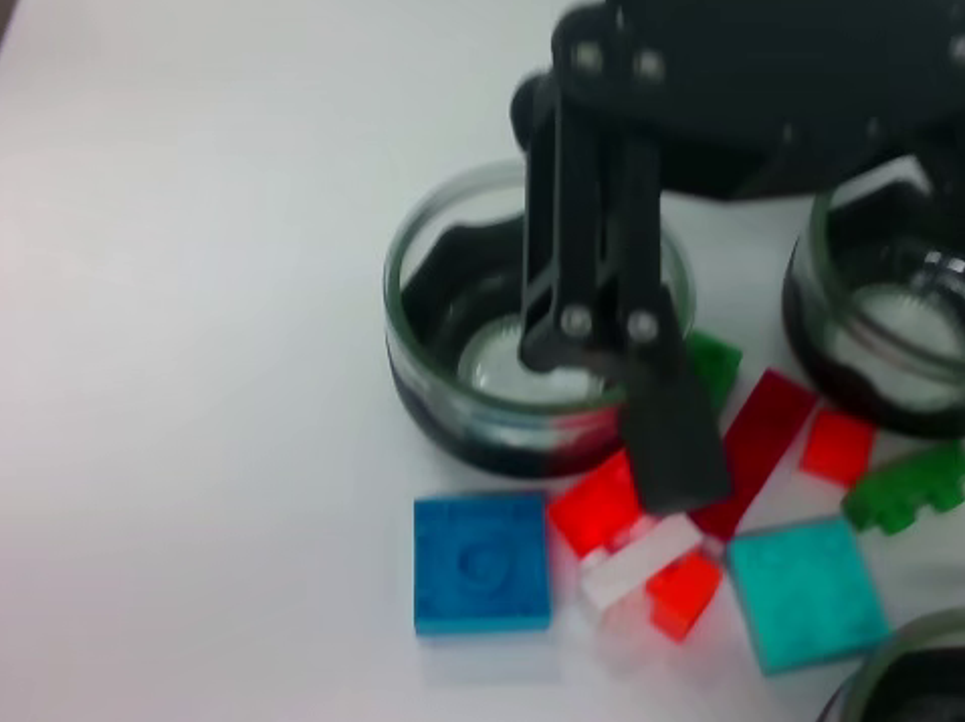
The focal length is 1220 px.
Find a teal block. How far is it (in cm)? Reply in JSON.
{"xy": [804, 589], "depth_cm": 29.3}
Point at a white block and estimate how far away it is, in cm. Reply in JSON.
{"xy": [626, 571], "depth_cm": 28.6}
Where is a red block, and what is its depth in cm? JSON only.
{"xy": [770, 420], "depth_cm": 31.7}
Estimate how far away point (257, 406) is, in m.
0.318
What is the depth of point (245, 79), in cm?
38.3
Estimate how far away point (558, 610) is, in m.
0.293
